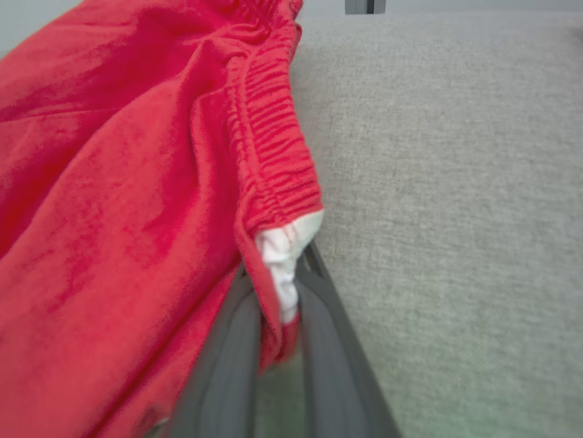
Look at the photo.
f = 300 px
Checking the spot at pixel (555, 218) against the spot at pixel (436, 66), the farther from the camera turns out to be the spot at pixel (436, 66).
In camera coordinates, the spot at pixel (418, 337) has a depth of 8.3 cm.
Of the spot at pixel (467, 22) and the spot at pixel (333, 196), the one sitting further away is the spot at pixel (467, 22).
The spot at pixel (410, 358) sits 8.1 cm from the camera.
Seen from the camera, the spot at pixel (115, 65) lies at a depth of 12.8 cm.
